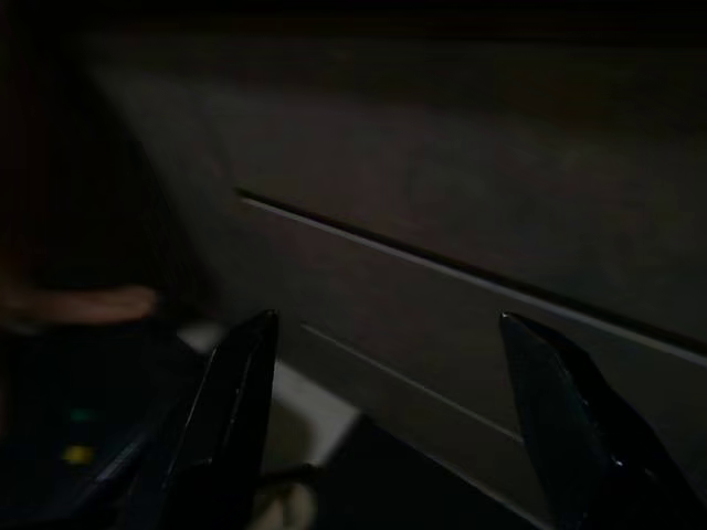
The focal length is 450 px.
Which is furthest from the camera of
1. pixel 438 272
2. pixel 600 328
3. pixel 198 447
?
pixel 438 272

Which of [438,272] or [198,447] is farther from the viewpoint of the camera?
[438,272]

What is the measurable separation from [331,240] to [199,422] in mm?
401

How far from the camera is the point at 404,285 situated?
442 mm

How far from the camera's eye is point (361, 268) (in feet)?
1.549

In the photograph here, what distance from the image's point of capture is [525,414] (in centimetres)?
9.9

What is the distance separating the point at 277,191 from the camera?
469 mm

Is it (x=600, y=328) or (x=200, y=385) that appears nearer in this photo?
(x=200, y=385)

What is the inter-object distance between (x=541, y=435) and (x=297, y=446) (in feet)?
2.857

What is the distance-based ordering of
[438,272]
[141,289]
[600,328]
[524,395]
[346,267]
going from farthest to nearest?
[141,289], [346,267], [438,272], [600,328], [524,395]

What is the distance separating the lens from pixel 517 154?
0.868 feet

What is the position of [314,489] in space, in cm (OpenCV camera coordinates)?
(-7.3, 42.3, 82.4)

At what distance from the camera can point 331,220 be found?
0.445 m

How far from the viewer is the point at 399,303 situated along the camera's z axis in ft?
1.556

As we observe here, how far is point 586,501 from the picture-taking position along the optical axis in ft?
0.240

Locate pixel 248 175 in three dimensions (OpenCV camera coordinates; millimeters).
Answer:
(-114, -93, 483)

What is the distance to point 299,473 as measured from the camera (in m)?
0.828

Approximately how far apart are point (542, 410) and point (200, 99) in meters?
0.438

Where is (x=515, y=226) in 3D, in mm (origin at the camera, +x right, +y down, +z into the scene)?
(110, -23, 305)

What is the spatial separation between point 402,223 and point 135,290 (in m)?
0.595

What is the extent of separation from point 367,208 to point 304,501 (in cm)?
64.2

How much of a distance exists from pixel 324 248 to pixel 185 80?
0.217m

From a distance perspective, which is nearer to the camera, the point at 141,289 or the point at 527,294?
the point at 527,294
